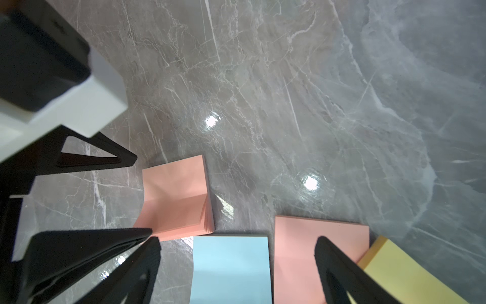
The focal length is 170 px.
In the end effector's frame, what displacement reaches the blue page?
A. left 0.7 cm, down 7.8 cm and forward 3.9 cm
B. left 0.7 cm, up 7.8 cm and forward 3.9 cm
A.

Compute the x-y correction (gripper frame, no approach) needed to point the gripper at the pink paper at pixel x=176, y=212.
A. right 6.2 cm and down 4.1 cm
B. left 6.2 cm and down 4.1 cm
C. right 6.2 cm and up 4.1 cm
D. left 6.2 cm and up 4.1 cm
B.

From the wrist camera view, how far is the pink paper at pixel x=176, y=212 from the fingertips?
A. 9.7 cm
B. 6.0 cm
A.

